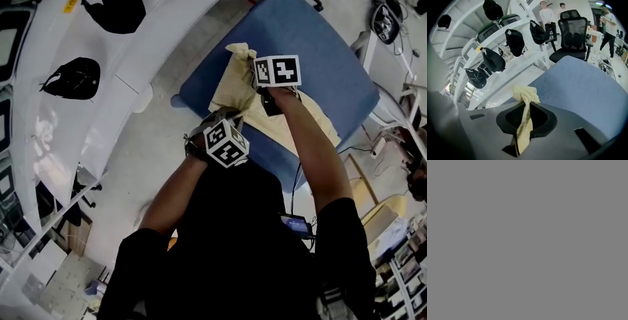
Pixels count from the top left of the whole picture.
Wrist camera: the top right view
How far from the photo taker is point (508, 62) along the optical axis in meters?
0.86

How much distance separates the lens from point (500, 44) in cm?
70.8

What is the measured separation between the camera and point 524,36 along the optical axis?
0.73 metres

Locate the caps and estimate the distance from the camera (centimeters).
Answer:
(493, 59), 32.0 centimeters

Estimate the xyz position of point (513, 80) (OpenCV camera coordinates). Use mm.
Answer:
(-359, 60, 1194)

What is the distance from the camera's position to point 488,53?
0.945ft

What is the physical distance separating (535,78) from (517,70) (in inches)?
18.49

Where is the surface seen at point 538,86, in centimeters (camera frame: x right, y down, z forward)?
(5.1, 3.8, 22.4)

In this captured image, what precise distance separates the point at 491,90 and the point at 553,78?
0.68 m

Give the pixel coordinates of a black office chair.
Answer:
(573,31)

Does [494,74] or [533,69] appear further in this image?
[533,69]

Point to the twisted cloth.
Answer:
[525,93]

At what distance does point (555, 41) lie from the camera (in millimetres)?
1293

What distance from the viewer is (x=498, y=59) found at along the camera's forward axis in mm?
344

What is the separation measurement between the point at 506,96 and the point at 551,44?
139.3cm

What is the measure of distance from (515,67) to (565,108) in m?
0.56

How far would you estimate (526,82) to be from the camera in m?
0.97

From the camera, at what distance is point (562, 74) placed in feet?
0.66

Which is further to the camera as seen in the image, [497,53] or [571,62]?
[497,53]

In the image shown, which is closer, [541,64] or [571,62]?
[571,62]
